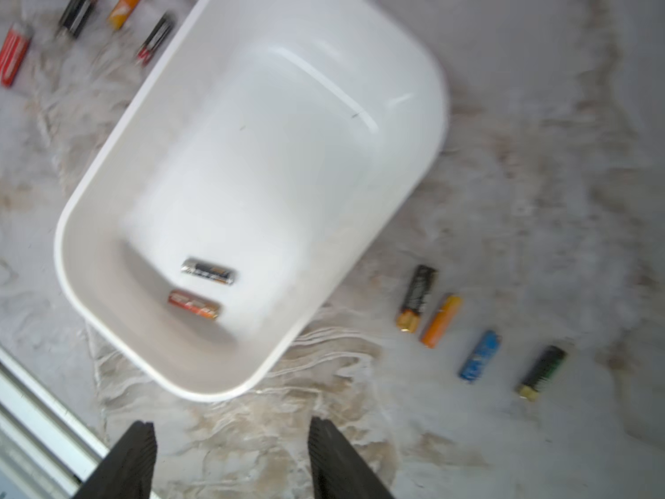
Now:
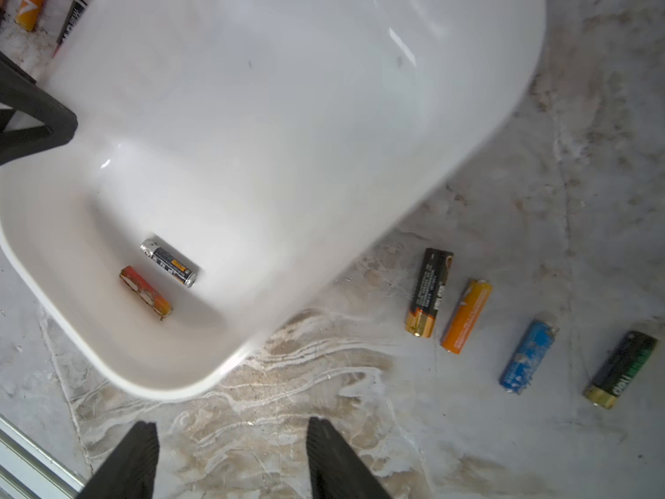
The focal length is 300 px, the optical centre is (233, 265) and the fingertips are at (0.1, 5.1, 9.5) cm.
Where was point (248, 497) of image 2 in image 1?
[247, 457]
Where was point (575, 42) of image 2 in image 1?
[534, 134]
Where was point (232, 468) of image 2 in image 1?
[237, 430]
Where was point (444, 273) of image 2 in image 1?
[430, 285]
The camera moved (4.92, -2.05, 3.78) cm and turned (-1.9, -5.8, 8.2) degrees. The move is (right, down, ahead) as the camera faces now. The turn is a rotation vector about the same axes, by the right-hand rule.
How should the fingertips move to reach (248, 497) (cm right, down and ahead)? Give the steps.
Same point in image 1: (247, 457)
Lens distortion: small
With the camera's turn undone = (247, 457) rotated by (1.9, 5.8, -8.2) degrees = (304, 440)
Disparity in y = 440 − 497 = -57 px
Pixels from centre = 440 − 265 = 175 px
Depth = (focal length × move down − pixels from centre × move ahead) ÷ disparity = (300 × (-2.05) − 175 × 3.78) ÷ (-57) = (-615 − 661.5) ÷ (-57) = -1276.5 ÷ (-57) = 22.4 cm
Right of the camera ≈ 1.2 cm
Down from the camera ≈ 16.2 cm
From the fingertips = (right, down, depth) − fingertips = (1.2, 16.2, 22.4) − (0.1, 5.1, 9.5) = (1.1, 11.1, 12.9) cm
If I closed now, would that point be between the fingertips? no
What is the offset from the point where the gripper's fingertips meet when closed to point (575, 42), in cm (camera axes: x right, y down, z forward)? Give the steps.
Same point in image 1: (534, 134)
Lens distortion: small, but non-square pixels can throw off triangulation
Depth ≈ 15.9 cm
Right of the camera ≈ 18.3 cm
Down from the camera ≈ -11.1 cm
From the fingertips = (right, down, depth) − fingertips = (18.3, -11.1, 15.9) − (0.1, 5.1, 9.5) = (18.2, -16.2, 6.4) cm
If I closed now, would that point be between the fingertips? no
